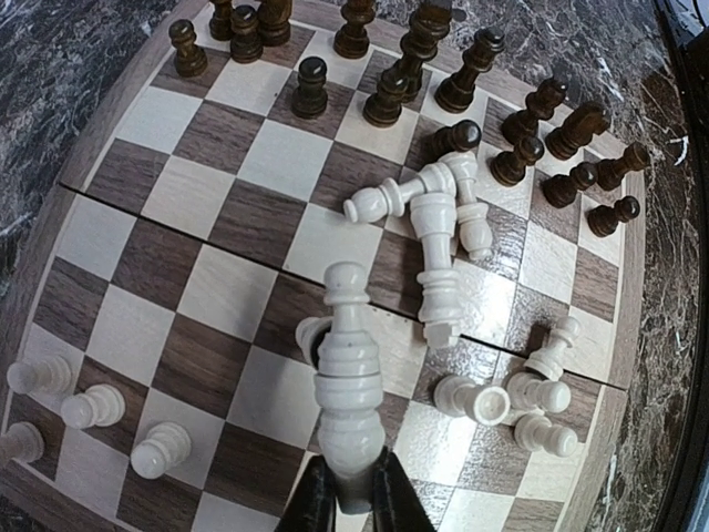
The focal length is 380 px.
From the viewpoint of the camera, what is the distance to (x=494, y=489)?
0.130 metres

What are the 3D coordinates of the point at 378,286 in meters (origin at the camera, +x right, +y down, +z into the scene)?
(0.012, 0.007, 0.140)

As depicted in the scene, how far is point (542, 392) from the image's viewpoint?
11.8 cm

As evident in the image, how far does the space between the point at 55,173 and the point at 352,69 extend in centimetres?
16.2

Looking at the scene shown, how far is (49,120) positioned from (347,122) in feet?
0.569

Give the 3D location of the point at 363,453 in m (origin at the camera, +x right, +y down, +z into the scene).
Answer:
(0.004, 0.043, 0.081)

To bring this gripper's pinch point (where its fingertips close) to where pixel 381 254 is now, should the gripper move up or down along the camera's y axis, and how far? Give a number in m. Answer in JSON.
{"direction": "up", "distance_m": 0.059}

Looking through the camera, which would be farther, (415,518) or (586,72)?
(586,72)

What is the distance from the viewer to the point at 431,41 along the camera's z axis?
0.403 feet

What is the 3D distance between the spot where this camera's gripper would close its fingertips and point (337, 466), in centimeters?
1.4

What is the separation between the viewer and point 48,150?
158 mm

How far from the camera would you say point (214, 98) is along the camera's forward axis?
14.8 cm

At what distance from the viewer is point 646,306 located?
186mm

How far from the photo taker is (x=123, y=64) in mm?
174

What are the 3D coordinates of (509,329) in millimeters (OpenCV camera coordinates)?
(67, 25, 144)

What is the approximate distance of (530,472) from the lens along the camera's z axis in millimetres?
133

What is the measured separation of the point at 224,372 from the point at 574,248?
160 millimetres

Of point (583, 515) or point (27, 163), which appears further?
point (27, 163)

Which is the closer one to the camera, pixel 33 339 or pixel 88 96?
pixel 33 339

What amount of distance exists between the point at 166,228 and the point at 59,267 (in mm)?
51

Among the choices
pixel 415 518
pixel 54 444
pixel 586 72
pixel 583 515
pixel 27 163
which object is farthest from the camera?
pixel 586 72

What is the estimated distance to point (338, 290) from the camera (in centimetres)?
8.7

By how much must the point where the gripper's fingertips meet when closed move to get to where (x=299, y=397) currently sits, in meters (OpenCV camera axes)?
(-0.018, -0.008, 0.036)

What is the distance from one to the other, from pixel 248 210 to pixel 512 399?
0.414 feet

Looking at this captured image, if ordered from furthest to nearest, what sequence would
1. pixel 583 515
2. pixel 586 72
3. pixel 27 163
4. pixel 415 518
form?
1. pixel 586 72
2. pixel 27 163
3. pixel 583 515
4. pixel 415 518

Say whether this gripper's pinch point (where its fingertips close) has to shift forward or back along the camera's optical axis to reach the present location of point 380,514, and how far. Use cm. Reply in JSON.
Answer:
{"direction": "back", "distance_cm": 2.8}

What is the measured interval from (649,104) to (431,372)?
0.990 feet
